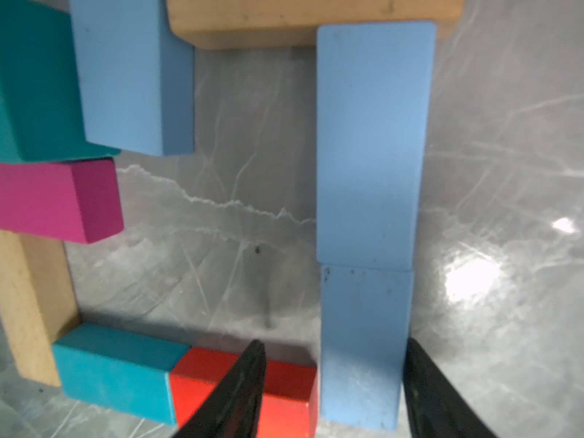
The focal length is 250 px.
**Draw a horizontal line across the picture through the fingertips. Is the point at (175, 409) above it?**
Nope

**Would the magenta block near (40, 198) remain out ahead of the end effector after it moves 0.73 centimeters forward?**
Yep

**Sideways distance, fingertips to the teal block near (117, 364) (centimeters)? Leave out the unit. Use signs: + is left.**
8.8

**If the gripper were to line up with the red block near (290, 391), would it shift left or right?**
left

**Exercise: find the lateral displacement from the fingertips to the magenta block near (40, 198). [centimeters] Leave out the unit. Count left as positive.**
10.4

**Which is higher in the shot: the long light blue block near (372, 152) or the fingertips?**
The long light blue block near (372, 152)

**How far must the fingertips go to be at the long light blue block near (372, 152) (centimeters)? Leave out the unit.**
7.3

